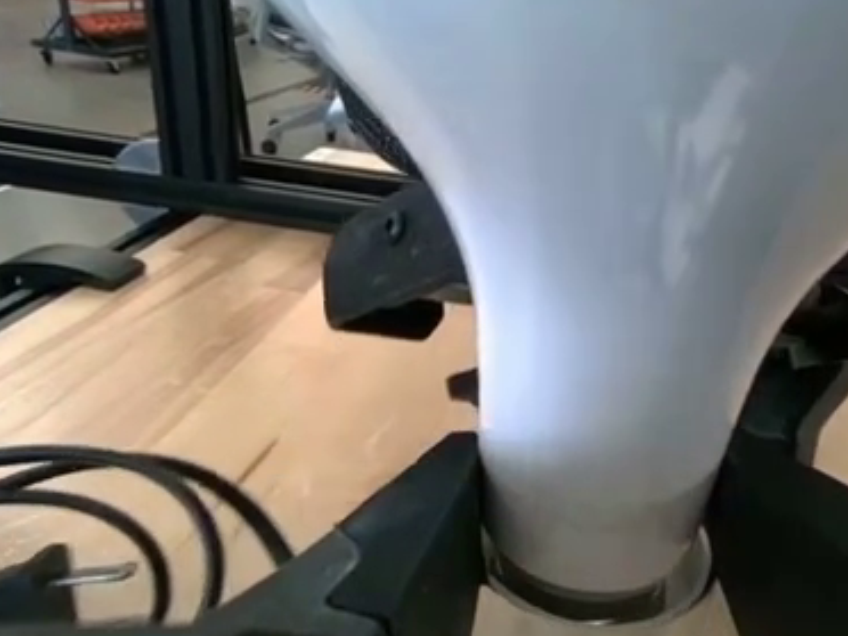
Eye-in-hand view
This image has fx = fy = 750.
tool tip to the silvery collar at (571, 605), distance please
Measured at the fingertips, my distance to the silvery collar at (571, 605) is 2.1 cm.
